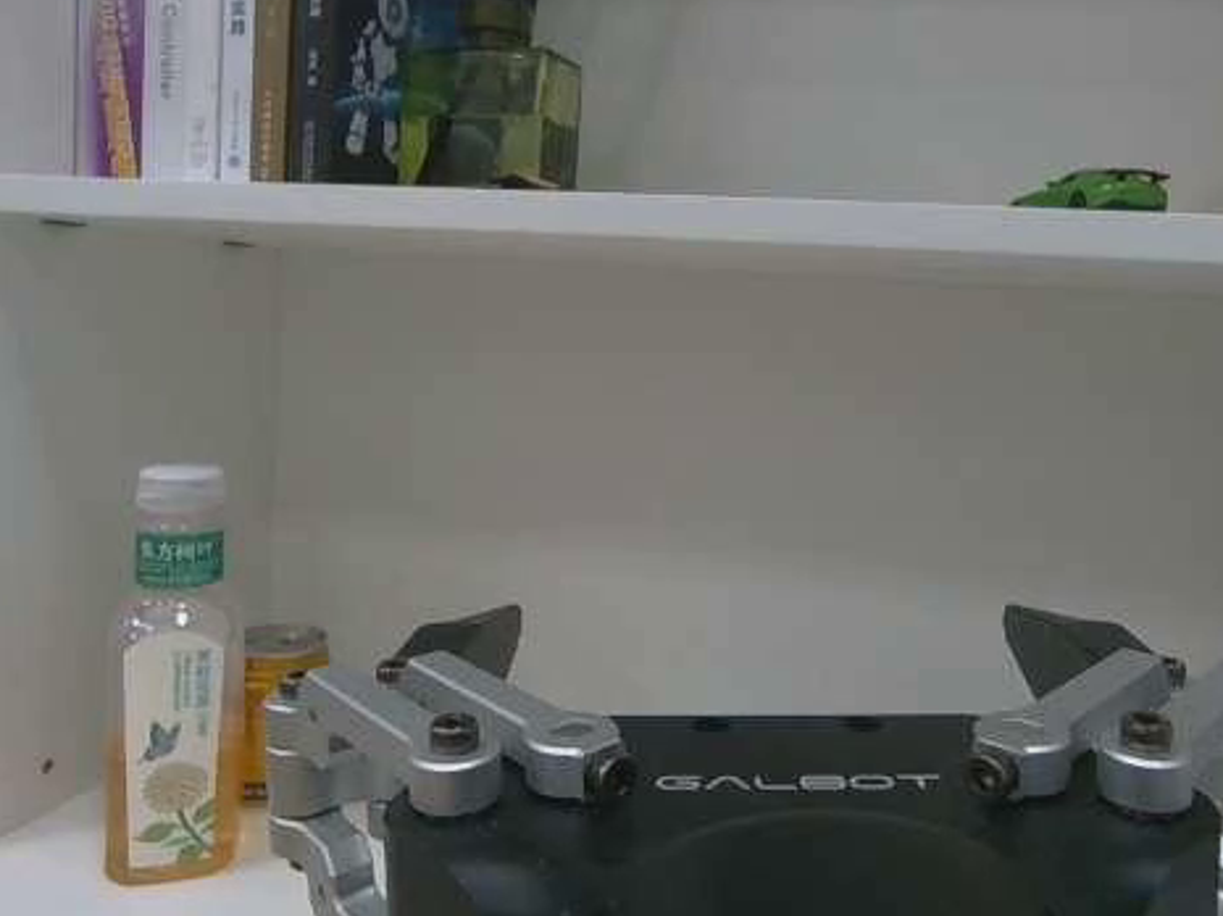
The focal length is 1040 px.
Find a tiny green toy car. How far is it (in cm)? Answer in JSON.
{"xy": [1103, 188], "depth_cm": 42.3}
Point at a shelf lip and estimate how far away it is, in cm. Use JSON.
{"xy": [1208, 254], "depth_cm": 37.8}
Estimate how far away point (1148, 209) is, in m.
0.42
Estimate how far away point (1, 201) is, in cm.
49.7
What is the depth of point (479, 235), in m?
0.47
